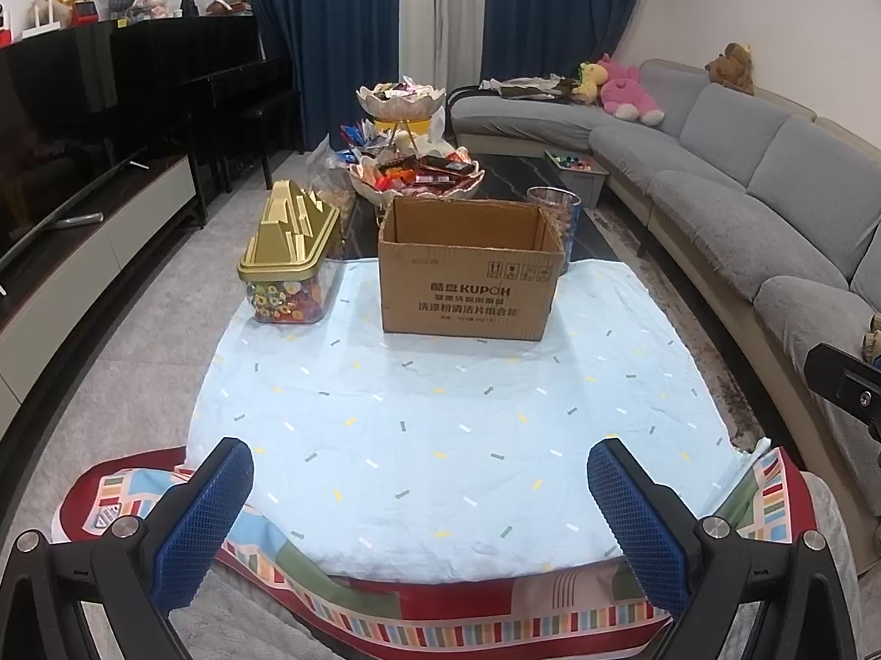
Tell me how wide the cardboard box at (463,268) is.
A. 0.03m
B. 0.12m
C. 0.23m
D. 0.06m
C.
distance from the light blue cloth at (426,460) to the cardboard box at (463,268)?
A. 0.13m
B. 0.24m
B.
